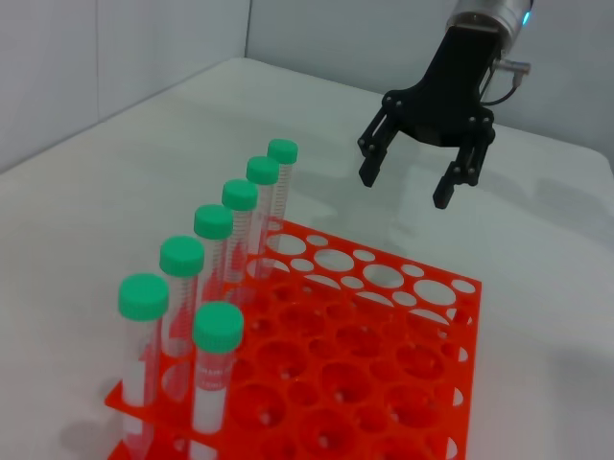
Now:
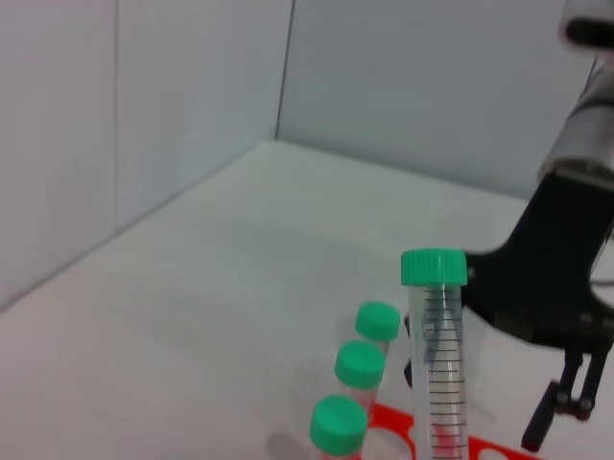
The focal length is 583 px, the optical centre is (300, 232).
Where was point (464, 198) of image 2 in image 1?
hidden
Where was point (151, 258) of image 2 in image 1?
[128, 139]
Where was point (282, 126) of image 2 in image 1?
[250, 46]
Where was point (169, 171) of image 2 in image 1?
[144, 71]
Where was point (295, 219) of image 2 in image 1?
[254, 119]
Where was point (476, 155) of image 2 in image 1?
[419, 73]
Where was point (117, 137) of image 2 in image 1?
[98, 34]
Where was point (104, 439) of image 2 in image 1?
[89, 247]
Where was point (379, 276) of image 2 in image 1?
[318, 162]
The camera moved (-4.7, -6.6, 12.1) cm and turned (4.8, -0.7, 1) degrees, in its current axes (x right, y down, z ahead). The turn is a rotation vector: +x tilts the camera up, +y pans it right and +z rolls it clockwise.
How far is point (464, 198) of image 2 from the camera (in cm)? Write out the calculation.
Same point in image 1: hidden, so can't triangulate
Estimated depth ≈ 74.8 cm
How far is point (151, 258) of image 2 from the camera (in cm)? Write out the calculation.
Same point in image 1: (128, 139)
Lens distortion: small
With the camera's turn undone = (128, 139) rotated by (-4.8, 0.7, -1) degrees = (136, 192)
Disparity in y = 192 − 258 = -66 px
Pixels from centre = 192 − 232 = -40 px
Depth = (focal length × move down − pixels from centre × move ahead) / disparity = (583 × (-6.6) − (-40) × 12.1) / (-66) = (-3847.8 − (-484)) / (-66) = -3363.8 / (-66) = 51.0 cm
